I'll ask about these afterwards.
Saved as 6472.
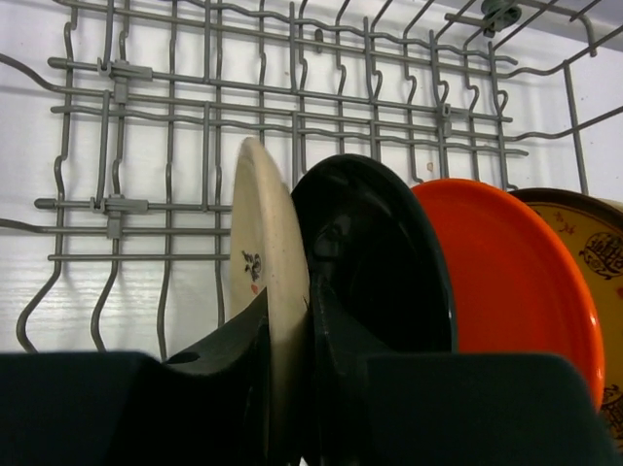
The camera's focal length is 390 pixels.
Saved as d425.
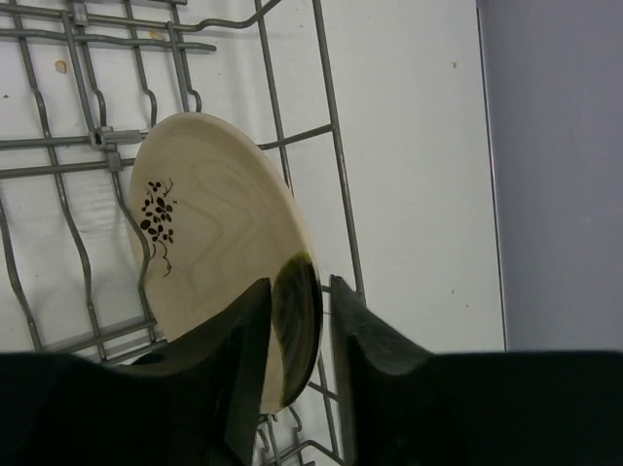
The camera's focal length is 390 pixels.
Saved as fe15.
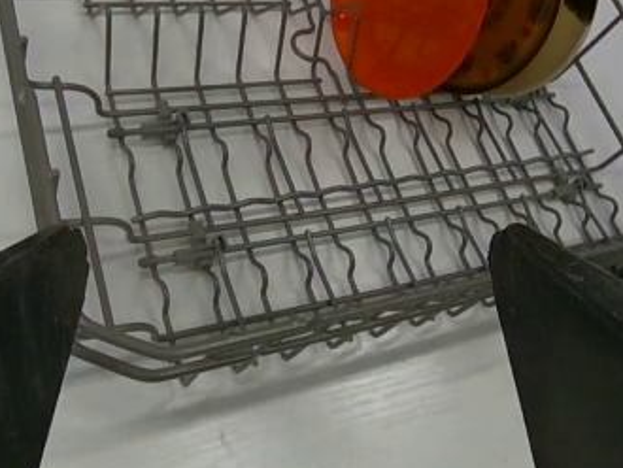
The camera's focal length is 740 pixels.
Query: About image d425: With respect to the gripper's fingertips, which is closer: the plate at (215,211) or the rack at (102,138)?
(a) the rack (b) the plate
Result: (b) the plate
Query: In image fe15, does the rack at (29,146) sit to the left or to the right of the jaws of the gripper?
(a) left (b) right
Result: (a) left
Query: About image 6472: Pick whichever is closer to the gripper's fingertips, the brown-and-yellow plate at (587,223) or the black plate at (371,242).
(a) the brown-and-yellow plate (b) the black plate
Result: (b) the black plate
